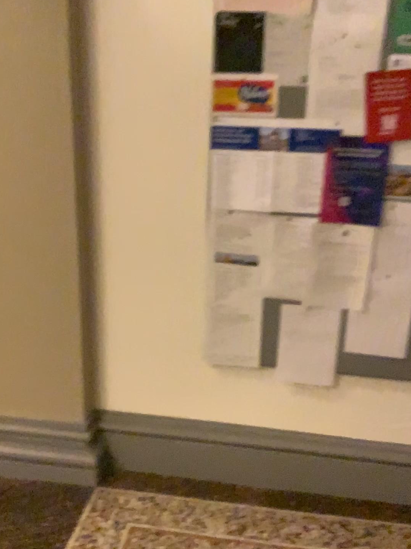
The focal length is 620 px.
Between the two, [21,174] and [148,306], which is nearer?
[21,174]

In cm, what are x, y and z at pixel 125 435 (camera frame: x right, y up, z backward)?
(-31, -62, -239)

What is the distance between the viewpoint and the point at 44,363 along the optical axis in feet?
7.51

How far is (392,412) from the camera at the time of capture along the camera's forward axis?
225 centimetres

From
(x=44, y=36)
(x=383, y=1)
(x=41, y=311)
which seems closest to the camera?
(x=383, y=1)

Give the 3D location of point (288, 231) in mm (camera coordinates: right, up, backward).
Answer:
(279, 144, -2069)

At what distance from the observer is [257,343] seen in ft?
7.26

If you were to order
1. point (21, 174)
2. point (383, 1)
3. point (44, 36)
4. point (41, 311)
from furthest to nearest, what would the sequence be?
point (41, 311) → point (21, 174) → point (44, 36) → point (383, 1)

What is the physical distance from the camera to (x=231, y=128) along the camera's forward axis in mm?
2015

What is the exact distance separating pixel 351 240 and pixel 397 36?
24.9 inches

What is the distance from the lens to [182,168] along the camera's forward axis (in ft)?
6.89

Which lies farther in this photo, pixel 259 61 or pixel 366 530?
pixel 366 530

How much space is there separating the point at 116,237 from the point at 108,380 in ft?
1.87

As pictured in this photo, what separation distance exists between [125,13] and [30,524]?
172cm

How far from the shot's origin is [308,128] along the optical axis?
6.47ft

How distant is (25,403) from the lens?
2351mm

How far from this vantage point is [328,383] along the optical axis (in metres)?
2.23

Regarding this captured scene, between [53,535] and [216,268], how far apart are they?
3.46 ft

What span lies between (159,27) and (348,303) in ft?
3.58

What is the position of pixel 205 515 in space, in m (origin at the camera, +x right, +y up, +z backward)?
(0.00, -0.85, -2.17)

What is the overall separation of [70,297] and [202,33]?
3.25ft

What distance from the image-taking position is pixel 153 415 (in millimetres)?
2380

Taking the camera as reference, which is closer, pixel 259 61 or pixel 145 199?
pixel 259 61
